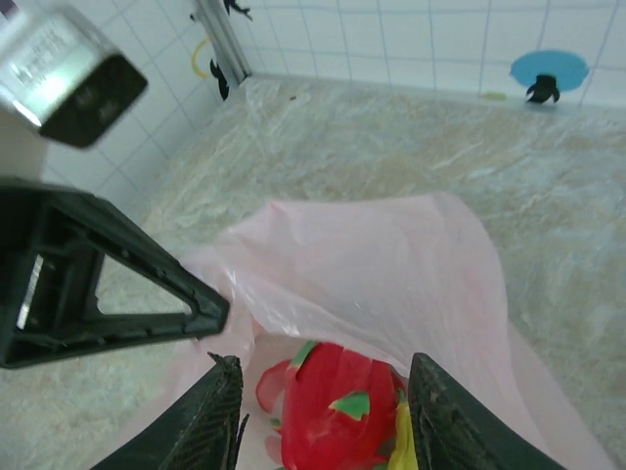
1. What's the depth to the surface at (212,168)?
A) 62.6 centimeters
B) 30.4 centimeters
A) 62.6 centimeters
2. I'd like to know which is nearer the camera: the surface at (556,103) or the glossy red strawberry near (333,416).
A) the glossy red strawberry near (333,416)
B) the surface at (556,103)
A) the glossy red strawberry near (333,416)
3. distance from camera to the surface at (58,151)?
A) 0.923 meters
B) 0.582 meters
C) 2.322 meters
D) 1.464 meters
B) 0.582 meters
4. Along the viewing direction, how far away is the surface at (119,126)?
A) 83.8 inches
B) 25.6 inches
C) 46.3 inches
B) 25.6 inches
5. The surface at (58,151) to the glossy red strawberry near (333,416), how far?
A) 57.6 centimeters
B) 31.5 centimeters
A) 57.6 centimeters
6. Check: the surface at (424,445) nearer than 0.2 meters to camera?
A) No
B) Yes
B) Yes
